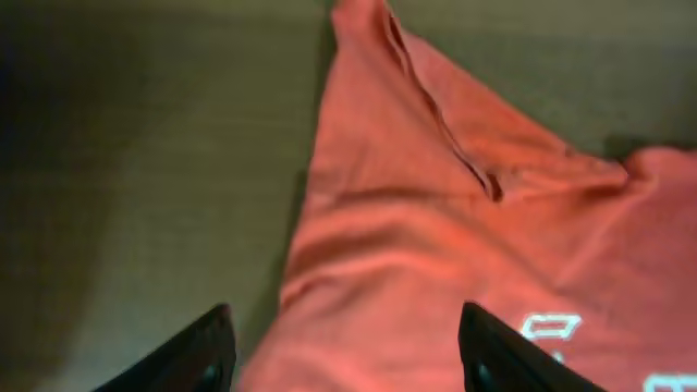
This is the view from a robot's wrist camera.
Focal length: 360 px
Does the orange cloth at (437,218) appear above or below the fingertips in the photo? In the photo, the orange cloth at (437,218) is above the fingertips.
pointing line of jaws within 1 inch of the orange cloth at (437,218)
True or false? False.
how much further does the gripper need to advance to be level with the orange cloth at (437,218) That'd be 5.7 inches.
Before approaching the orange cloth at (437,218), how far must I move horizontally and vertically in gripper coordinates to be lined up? Go 2.4 inches to the right and 2.0 inches down.
